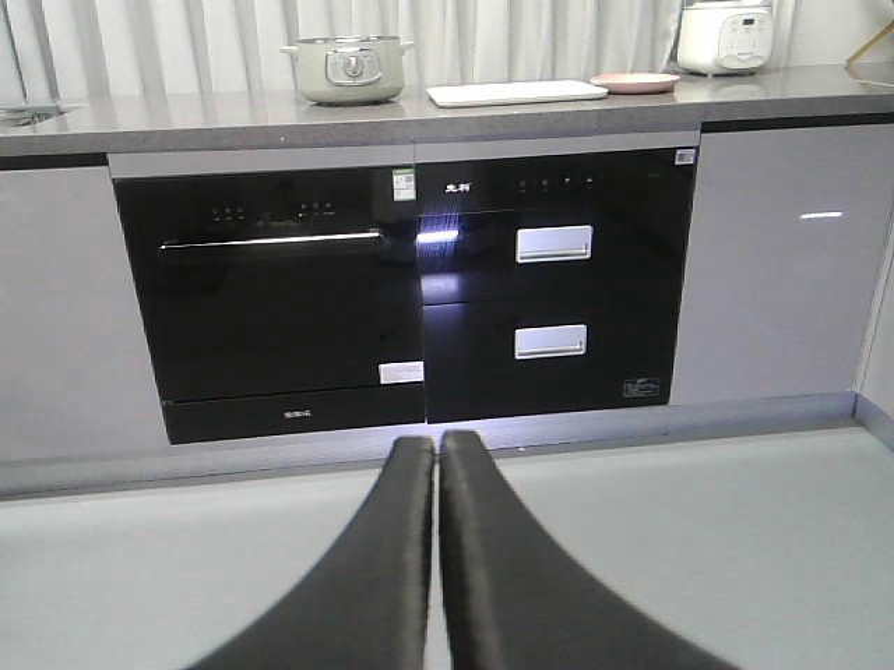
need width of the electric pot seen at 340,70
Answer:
The electric pot seen at 340,70: about 5.3 in.
